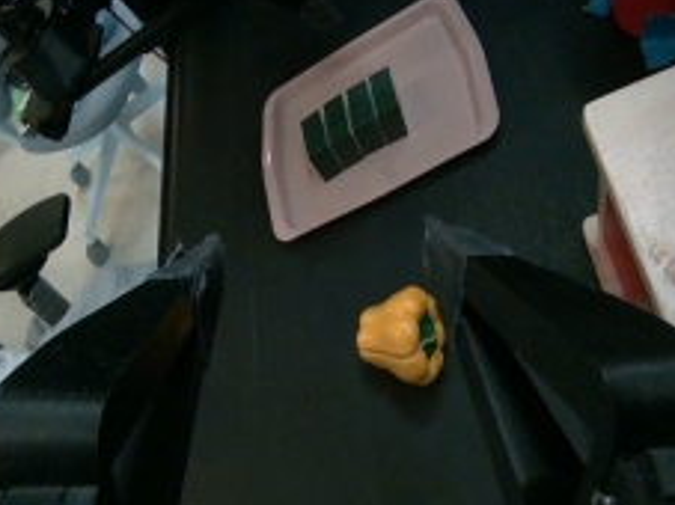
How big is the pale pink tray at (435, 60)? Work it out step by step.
True span ~ 22.9 cm
Edge pixels: (265, 173), (484, 52)
Span in pixels = sqrt((484 - 265)**2 + (173 - 52)**2) = 250 px
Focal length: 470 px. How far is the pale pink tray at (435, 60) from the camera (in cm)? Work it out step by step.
Distance from the camera = focal length * true span / span in pixels = 470 * 22.9 / 250 = 43.1 cm
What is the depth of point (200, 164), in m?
0.57
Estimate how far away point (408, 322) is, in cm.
32.4
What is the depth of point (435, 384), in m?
0.34
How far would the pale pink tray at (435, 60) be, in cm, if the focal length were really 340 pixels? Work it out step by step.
Distance from the camera = focal length * true span / span in pixels = 340 * 22.9 / 250 = 31.1 cm
